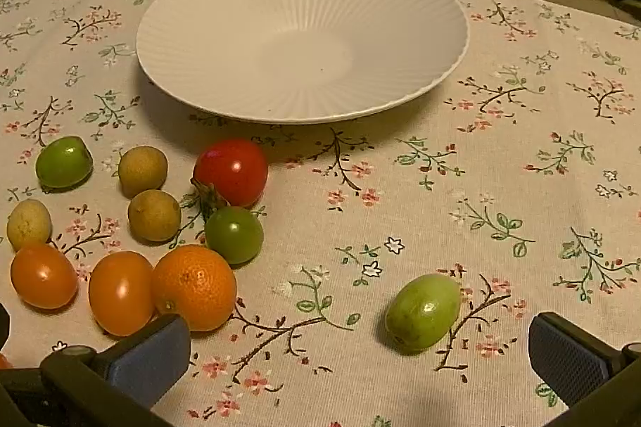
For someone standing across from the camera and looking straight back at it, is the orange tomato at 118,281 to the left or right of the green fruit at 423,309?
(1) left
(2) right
2
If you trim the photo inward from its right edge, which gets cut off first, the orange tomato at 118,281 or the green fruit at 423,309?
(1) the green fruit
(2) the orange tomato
1
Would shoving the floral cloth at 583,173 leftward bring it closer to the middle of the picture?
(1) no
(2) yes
2
